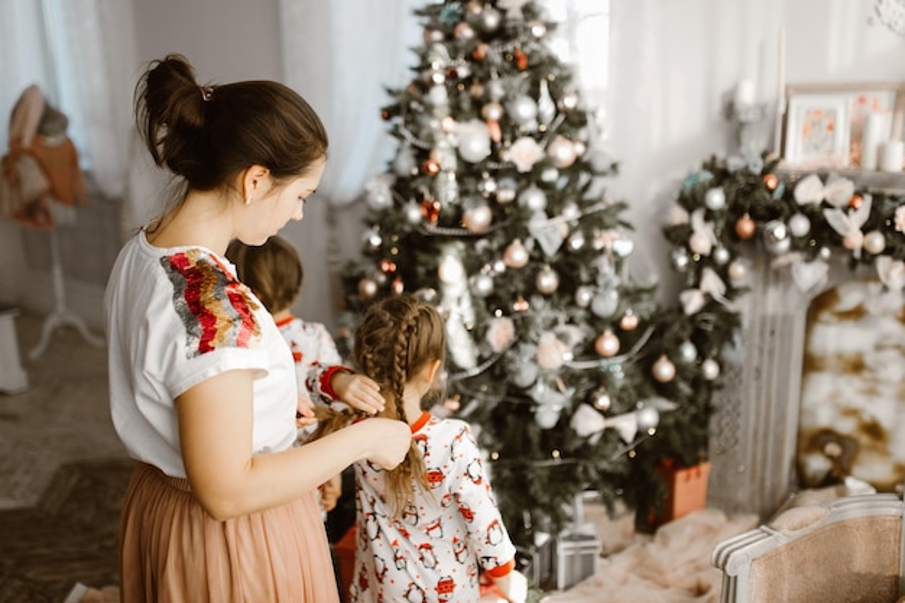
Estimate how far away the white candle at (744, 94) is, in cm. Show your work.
Opposite edges: (744, 79), (744, 105)
True size ≈ 9.7 cm
Size in pixels = 105 - 79 = 26 px
Focal length ≈ 860 px
Depth = focal length × true size / size in pixels = 860 × 9.7 / 26 = 320.8 cm
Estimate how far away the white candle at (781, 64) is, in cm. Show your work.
Opposite edges: (782, 25), (780, 113)
True size ≈ 31.6 cm
Size in pixels = √((782 - 780)² + (113 - 25)²) = 88 px
Depth = focal length × true size / size in pixels = 860 × 31.6 / 88 = 308.8 cm
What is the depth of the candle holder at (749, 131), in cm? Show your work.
Opposite edges: (747, 103), (750, 163)
True size ≈ 22.5 cm
Size in pixels = √((750 - 747)² + (163 - 103)²) = 60 px
Depth = focal length × true size / size in pixels = 860 × 22.5 / 60 = 322.5 cm
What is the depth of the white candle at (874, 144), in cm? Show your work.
Opposite edges: (879, 112), (870, 170)
True size ≈ 20.0 cm
Size in pixels = √((879 - 870)² + (170 - 112)²) = 59 px
Depth = focal length × true size / size in pixels = 860 × 20.0 / 59 = 291.5 cm
